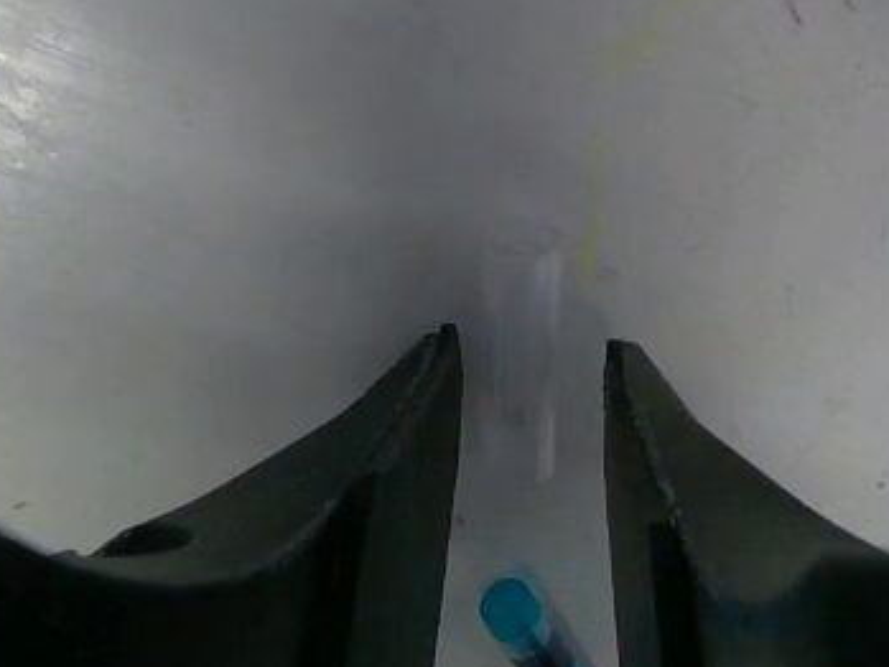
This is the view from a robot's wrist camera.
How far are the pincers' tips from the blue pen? 2.1 inches.
